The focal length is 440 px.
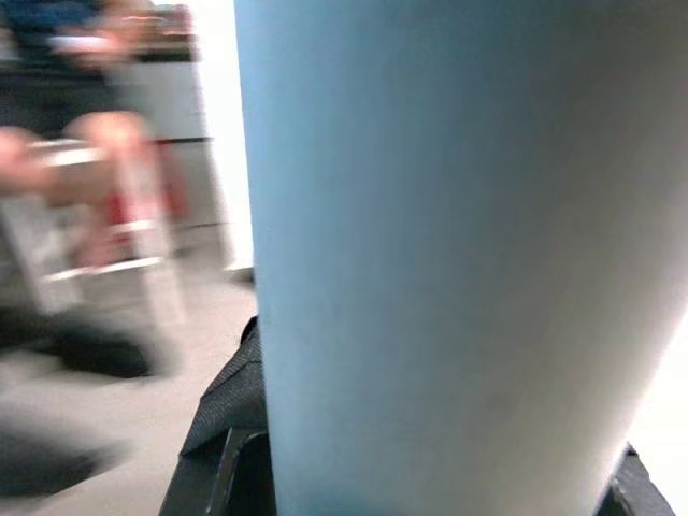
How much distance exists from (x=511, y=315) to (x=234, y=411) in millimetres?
44

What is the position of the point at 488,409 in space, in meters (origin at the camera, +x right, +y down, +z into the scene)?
(0.017, 0.018, 0.051)

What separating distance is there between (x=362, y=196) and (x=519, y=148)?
1.6 cm

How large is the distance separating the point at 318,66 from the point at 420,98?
0.011 m

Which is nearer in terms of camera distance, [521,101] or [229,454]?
[521,101]

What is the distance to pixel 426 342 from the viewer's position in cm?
4.8

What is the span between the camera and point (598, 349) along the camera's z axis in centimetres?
4.9

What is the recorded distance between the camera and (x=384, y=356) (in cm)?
5.0

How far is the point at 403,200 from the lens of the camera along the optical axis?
0.144 feet

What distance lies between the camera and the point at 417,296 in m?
0.047

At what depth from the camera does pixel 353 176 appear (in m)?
0.045

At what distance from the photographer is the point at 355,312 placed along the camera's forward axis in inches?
1.96

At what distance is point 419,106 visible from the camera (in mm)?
41

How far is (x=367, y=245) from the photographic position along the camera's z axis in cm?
4.7

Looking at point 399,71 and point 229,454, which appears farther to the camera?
point 229,454

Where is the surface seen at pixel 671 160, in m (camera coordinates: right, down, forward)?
(0.033, -0.009, 0.044)

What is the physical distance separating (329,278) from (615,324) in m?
0.032

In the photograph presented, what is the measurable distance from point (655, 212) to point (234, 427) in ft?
0.200

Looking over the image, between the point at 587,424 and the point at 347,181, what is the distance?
0.043m

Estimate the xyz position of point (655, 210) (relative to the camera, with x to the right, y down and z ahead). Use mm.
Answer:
(32, -4, 45)

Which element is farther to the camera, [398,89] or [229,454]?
[229,454]
